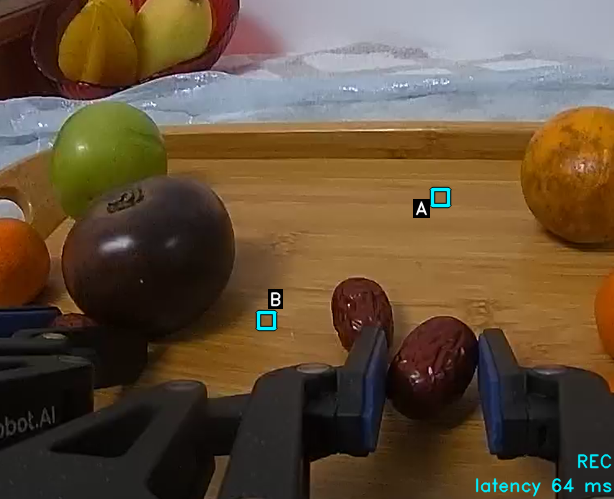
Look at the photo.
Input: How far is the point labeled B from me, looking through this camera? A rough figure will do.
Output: 0.22 meters
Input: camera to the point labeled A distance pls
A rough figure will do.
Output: 0.27 meters
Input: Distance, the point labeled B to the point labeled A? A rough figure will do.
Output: 0.10 meters
